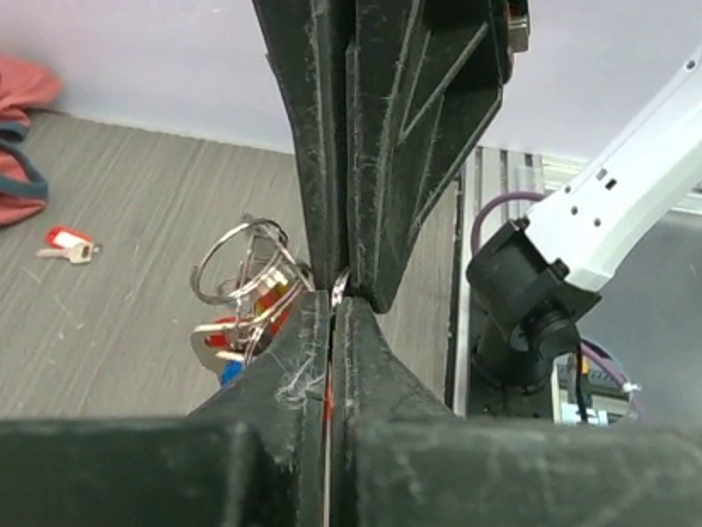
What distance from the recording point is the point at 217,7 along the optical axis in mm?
711

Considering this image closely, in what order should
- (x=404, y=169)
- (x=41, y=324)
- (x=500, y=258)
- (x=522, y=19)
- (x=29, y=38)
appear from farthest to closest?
(x=29, y=38)
(x=41, y=324)
(x=500, y=258)
(x=522, y=19)
(x=404, y=169)

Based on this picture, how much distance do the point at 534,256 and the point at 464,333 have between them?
0.481 feet

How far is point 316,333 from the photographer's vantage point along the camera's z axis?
11.9cm

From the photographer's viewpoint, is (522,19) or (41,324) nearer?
(522,19)

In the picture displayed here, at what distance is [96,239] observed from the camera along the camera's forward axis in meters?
0.644

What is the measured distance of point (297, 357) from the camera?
0.345ft

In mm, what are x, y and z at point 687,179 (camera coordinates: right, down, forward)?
(216, -54, 428)

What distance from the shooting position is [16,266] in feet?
2.005

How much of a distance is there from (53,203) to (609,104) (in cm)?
60.4

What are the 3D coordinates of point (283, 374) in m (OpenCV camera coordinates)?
(-0.010, 0.016, 0.097)

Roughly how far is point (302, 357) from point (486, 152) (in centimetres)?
72.5

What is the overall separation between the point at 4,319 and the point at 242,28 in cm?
38.8

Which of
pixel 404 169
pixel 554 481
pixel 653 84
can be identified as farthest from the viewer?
pixel 653 84

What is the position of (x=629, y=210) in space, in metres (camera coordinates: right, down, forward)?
(0.182, -0.035, 0.438)

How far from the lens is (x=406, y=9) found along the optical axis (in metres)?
0.127

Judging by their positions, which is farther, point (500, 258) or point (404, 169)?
point (500, 258)

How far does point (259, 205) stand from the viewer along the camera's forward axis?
69.8 centimetres

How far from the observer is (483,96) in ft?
0.565

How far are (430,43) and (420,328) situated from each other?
0.480 meters

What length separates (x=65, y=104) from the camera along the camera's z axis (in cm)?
83.7

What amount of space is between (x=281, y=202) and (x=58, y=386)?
0.286m
